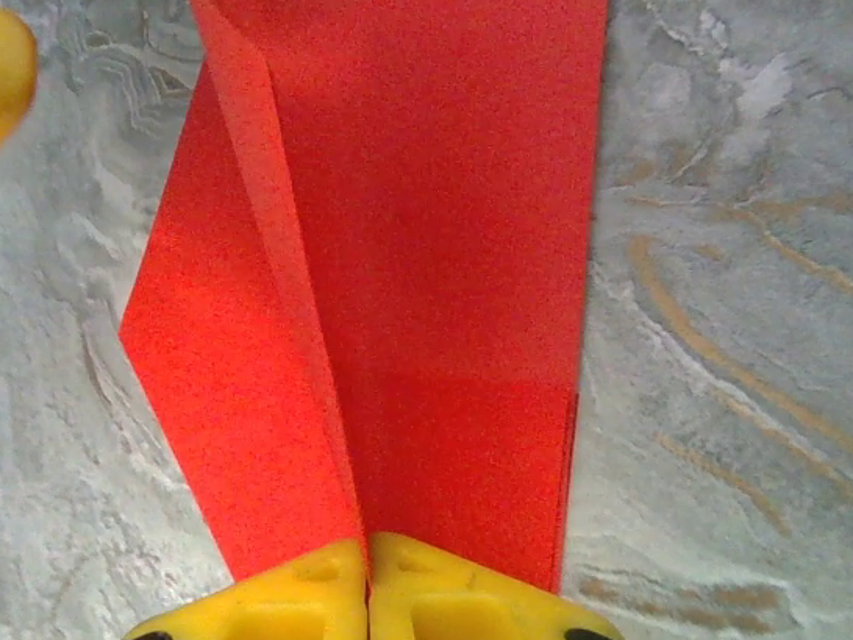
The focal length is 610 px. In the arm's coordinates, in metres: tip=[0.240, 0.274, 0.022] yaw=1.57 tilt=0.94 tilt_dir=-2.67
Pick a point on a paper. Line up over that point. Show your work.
Paper: at (439, 242)
Where the gripper would land: (392, 566)
Gap right in the picture ~ 0.016 m
Gap up in the picture ~ 0.051 m
Picture right, in the arm's axes = (cos(yaw), sin(yaw)) = (cos(1.57), sin(1.57)) = (0.001, 1.000)
Picture up, in the arm's axes = (-sin(yaw), cos(yaw)) = (-1.000, 0.001)
Move = gap right * picture right + gap up * picture up = 0.016 * (0.001, 1.000) + 0.051 * (-1.000, 0.001) = (-0.051, 0.016) m
Target = tip + move = (0.240, 0.274) + (-0.051, 0.016) = (0.189, 0.290) m
Distance to move = sqrt((-0.051)**2 + 0.016**2) = 0.053 m
Lined up before moving (within 0.02 m)? 0.053 >= 0.02, so no
